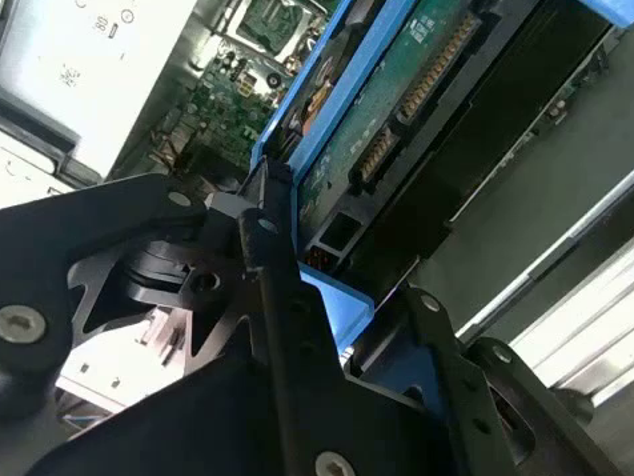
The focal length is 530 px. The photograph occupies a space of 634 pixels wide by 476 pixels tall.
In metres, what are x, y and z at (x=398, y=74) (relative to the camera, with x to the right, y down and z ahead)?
(0.019, -0.039, 0.127)

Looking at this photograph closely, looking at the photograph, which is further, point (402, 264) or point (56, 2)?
point (56, 2)

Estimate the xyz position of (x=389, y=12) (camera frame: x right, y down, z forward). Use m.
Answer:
(0.019, -0.059, 0.141)

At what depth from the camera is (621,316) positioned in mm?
537

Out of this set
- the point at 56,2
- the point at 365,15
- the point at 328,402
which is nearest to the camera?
the point at 328,402

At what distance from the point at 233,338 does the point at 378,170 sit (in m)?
0.054

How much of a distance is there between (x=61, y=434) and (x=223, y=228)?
59 mm

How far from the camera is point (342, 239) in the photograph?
131 millimetres

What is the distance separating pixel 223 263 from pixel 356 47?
9.1cm

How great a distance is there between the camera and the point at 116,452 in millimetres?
59

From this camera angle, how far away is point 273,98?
416 millimetres

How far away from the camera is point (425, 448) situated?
0.084 meters

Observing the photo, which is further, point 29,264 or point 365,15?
point 365,15

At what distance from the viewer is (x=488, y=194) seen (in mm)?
446

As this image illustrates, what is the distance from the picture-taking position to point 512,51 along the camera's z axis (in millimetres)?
112

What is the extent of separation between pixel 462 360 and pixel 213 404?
5.3 centimetres

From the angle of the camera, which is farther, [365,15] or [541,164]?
[541,164]

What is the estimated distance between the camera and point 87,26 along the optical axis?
0.260m

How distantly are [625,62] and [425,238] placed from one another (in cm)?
32.7

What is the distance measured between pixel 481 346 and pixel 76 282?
0.289 ft

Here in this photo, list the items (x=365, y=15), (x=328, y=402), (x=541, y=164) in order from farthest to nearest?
1. (x=541, y=164)
2. (x=365, y=15)
3. (x=328, y=402)

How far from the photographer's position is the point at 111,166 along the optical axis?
29.8 centimetres

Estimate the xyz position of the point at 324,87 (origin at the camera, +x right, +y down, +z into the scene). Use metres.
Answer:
(0.002, -0.050, 0.178)
